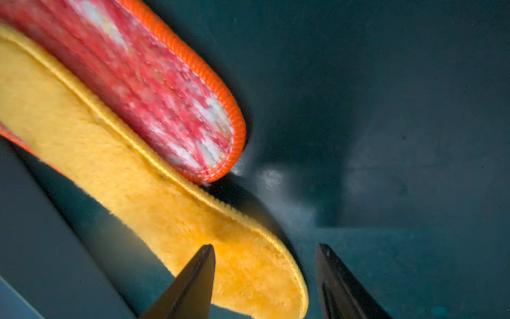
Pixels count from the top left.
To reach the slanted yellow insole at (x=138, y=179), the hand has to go left.
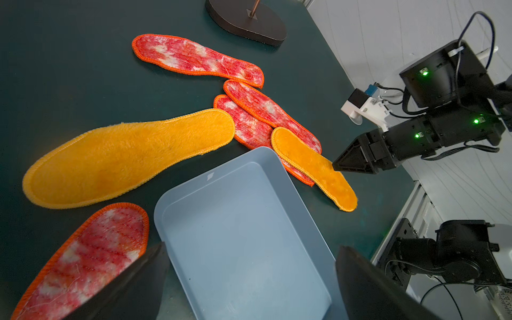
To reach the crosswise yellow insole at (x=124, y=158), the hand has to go left.
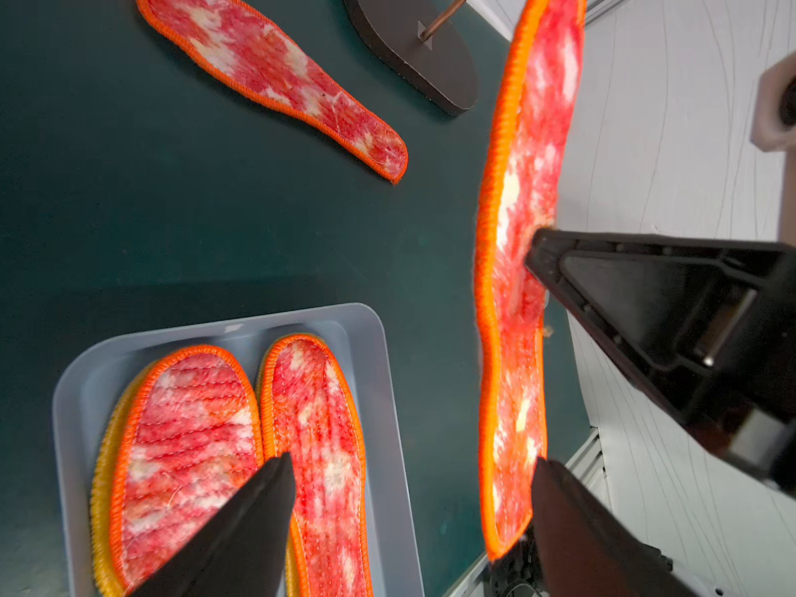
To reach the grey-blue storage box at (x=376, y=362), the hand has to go left.
